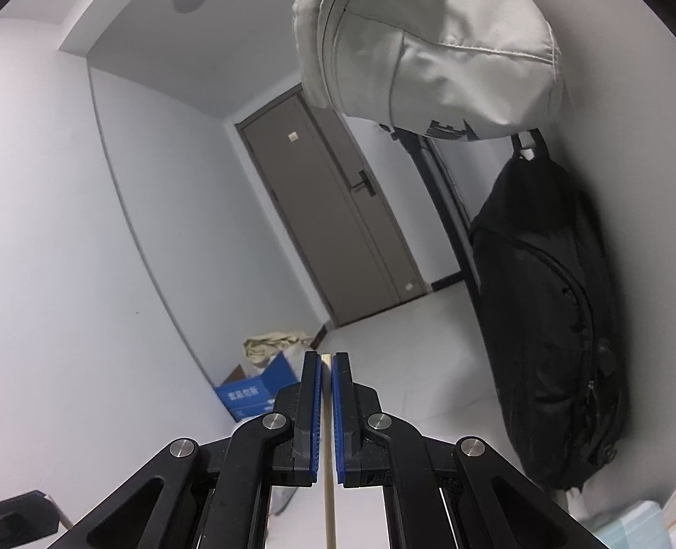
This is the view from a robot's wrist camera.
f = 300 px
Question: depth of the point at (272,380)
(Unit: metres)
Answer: 1.185 metres

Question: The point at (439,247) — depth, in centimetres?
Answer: 221.2 centimetres

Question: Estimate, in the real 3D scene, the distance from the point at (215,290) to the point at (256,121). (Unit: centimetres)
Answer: 157.9 centimetres

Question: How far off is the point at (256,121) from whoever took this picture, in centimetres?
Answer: 225.2 centimetres

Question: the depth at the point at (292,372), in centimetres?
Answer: 134.5 centimetres

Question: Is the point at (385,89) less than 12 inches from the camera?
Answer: Yes

